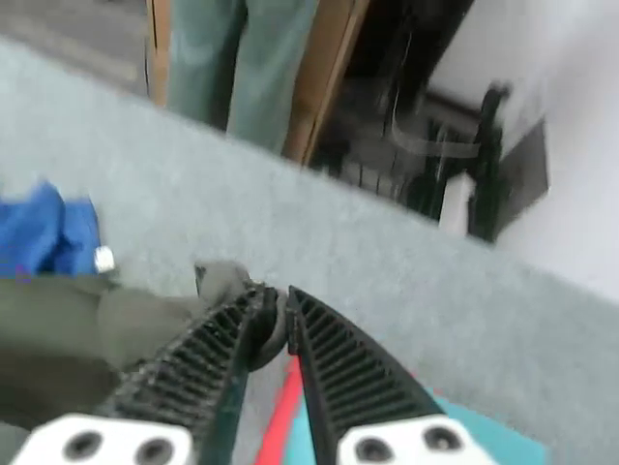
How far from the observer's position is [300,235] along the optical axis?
429 mm

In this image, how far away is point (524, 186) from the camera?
108.4cm

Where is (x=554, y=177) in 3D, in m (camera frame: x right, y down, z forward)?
(0.555, -0.109, 0.979)

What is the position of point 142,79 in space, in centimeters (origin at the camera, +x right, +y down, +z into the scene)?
(-48.5, -44.1, 132.3)

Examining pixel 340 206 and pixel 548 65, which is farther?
pixel 548 65

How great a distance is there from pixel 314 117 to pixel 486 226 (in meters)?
0.537

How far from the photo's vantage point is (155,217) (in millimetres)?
408

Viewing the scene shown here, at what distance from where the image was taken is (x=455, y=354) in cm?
39.8

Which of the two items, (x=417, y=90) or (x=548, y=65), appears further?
(x=417, y=90)

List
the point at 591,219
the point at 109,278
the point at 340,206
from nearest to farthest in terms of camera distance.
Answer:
1. the point at 109,278
2. the point at 340,206
3. the point at 591,219

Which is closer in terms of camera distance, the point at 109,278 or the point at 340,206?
the point at 109,278

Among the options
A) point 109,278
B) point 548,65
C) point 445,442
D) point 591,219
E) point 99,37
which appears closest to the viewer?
point 445,442

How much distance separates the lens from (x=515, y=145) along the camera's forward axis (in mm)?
1195

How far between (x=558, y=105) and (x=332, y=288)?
3.068 ft

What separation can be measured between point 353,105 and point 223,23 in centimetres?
67.4

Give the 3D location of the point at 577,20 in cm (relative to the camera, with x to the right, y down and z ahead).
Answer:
(66.7, -50.2, 106.8)

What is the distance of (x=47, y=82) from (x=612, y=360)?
63.7 centimetres

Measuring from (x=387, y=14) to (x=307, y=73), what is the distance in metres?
0.496

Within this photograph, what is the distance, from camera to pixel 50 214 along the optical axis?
0.358m

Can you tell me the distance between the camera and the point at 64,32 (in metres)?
1.358

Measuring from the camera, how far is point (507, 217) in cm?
111.6

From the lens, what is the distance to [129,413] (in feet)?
0.265

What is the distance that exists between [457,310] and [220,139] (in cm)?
29.7
